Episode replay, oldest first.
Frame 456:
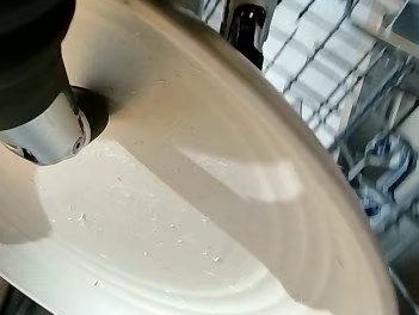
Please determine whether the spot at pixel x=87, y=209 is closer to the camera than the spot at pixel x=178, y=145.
No
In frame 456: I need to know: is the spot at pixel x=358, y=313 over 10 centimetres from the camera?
Yes
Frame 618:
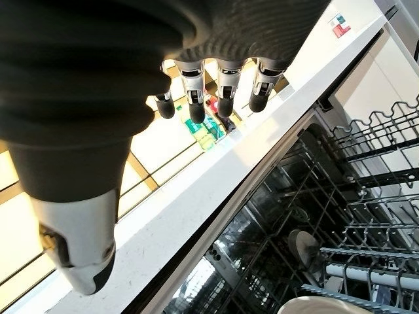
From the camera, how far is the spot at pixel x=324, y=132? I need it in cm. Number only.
50.7
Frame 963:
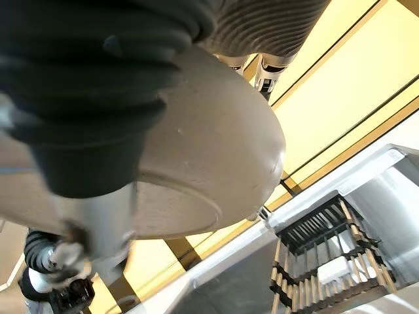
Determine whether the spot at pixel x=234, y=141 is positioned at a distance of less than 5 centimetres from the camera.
No
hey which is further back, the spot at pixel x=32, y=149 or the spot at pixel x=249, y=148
spot at pixel x=249, y=148
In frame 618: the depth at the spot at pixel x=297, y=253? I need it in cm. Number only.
36.1
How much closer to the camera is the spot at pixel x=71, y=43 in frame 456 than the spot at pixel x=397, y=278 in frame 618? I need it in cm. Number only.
15.3
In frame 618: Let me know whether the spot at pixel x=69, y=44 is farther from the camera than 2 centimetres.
Yes
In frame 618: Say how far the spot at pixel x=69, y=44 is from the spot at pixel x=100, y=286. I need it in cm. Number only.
8.9
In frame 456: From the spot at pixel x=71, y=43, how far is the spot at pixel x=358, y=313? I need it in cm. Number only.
11.9
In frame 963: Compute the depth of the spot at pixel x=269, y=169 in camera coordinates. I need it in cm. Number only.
11.9
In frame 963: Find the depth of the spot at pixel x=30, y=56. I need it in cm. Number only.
4.5
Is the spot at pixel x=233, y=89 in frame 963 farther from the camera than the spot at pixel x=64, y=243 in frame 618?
Yes
